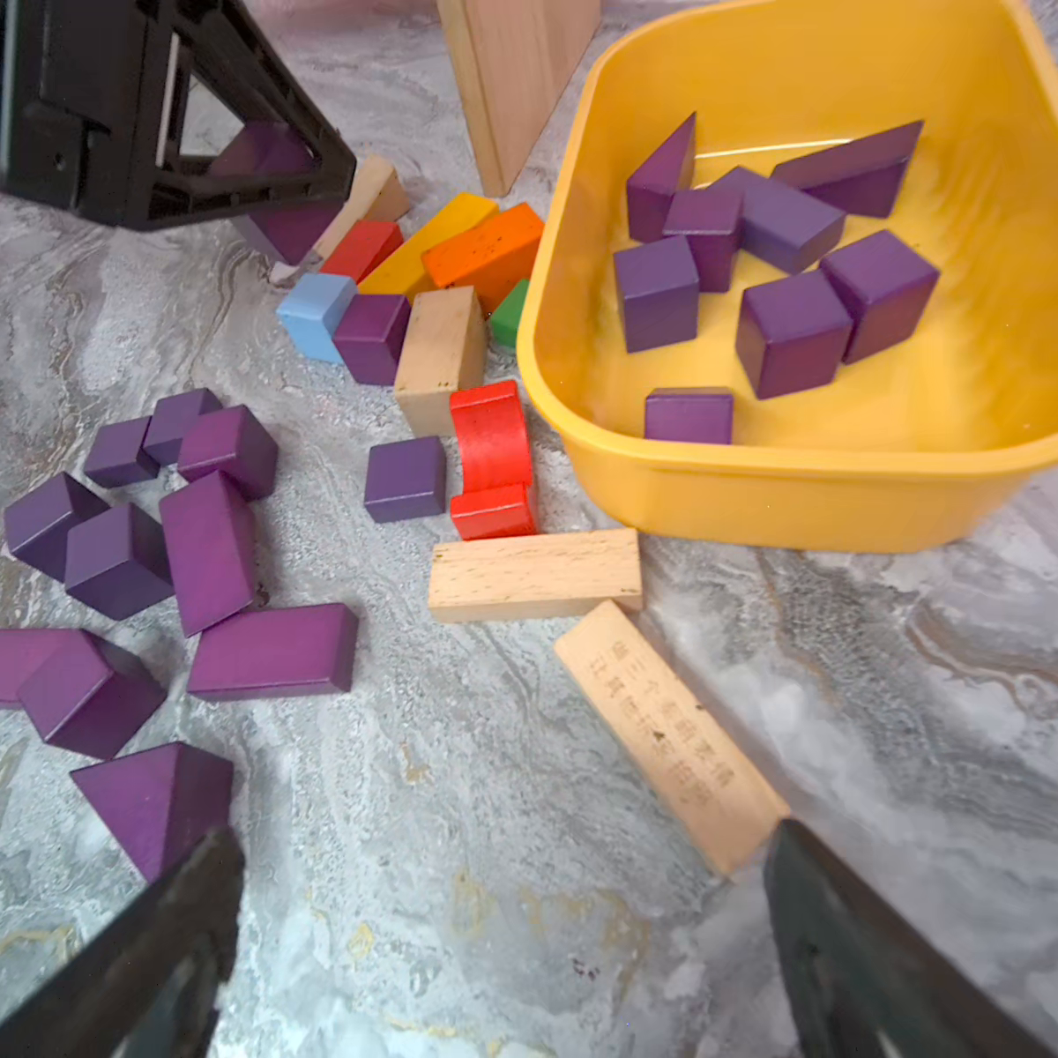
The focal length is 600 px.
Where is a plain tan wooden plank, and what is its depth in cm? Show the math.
Position in the image: (714, 791)
Endpoints: (636, 764), (703, 707)
Size in the image = sqrt((703 - 636)**2 + (764 - 707)**2) = 88 px
Real size ~ 2.5 cm
Depth = focal length * real size / size in the image = 600 * 2.5 / 88 = 17.0 cm
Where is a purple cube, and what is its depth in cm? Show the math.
Position in the image: (884, 280)
Endpoints: (859, 241), (902, 340)
Size in the image = sqrt((902 - 859)**2 + (340 - 241)**2) = 108 px
Real size ~ 3.9 cm
Depth = focal length * real size / size in the image = 600 * 3.9 / 108 = 21.7 cm
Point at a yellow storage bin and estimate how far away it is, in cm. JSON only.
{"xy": [878, 460], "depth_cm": 14.4}
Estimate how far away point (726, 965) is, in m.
0.15
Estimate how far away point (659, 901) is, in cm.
16.5
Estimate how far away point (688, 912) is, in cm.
16.2
